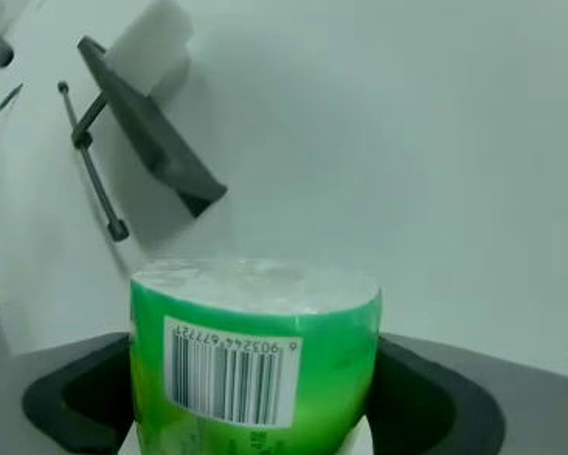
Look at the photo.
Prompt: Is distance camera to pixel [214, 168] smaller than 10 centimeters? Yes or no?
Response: No.

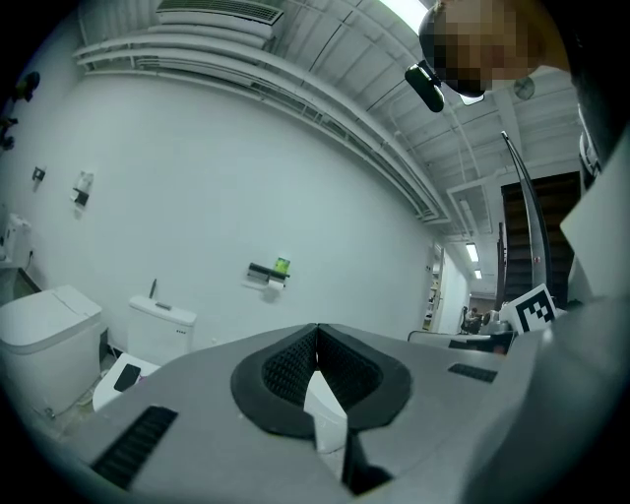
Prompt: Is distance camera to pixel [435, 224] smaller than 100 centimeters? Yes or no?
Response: No.

